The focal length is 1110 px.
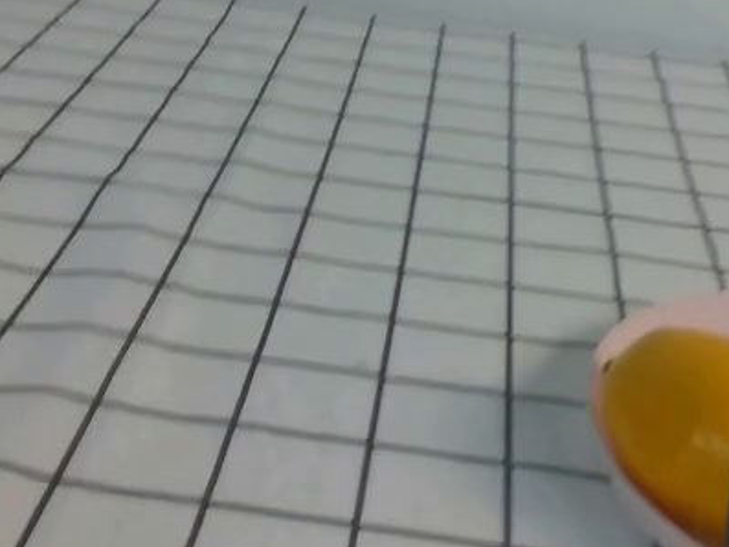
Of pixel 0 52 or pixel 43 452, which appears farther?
pixel 0 52

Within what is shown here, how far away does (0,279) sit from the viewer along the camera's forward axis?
45.5 centimetres

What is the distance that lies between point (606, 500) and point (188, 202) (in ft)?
0.82

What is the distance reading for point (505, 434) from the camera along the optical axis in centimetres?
39.4

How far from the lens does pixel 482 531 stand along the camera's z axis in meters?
0.35

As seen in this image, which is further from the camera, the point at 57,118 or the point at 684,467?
the point at 57,118

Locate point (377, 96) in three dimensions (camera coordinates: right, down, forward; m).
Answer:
(0.008, -0.105, 0.653)

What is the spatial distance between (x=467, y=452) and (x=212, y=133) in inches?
10.75

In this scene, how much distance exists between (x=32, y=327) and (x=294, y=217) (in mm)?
138

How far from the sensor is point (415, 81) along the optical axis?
677 millimetres

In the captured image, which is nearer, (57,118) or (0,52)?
(57,118)

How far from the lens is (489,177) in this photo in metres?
0.57

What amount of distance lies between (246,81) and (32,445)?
13.10 inches

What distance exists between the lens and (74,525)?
13.48 inches

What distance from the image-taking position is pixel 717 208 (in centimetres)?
56.0

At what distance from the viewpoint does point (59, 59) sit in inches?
26.00

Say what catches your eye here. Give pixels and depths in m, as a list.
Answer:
- mango (704, 415): 0.333 m

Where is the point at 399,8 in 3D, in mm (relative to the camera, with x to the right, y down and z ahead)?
(24, -186, 775)
